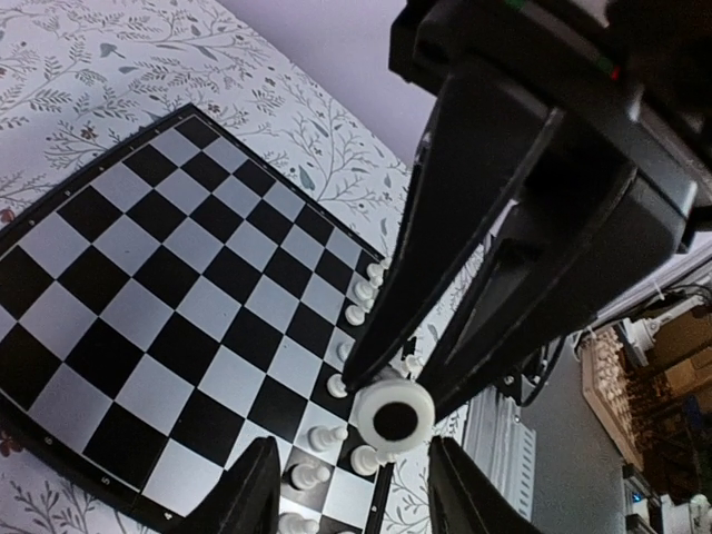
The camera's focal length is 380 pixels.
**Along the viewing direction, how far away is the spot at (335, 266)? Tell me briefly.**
The spot at (335, 266) is at a depth of 30.5 centimeters.

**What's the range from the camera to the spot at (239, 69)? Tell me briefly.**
In camera coordinates, the spot at (239, 69) has a depth of 40.7 centimeters.

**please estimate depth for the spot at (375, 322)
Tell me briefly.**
The spot at (375, 322) sits 8.3 centimeters from the camera.

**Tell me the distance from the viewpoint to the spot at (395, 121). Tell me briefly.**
From where the picture was taken, the spot at (395, 121) is about 54.8 centimeters away.

